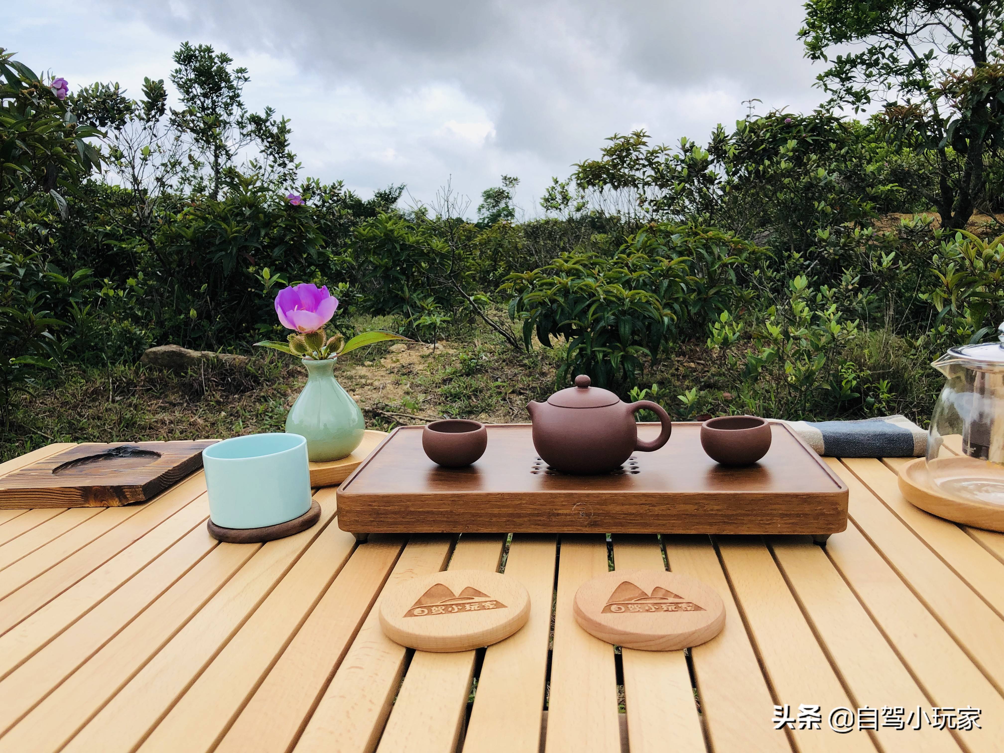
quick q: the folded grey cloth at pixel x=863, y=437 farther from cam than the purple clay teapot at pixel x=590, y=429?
yes
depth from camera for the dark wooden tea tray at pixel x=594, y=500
about 28 inches
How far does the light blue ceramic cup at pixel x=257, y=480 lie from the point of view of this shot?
about 29 inches
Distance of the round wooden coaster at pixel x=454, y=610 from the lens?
about 24 inches
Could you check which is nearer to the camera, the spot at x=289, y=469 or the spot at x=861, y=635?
the spot at x=861, y=635
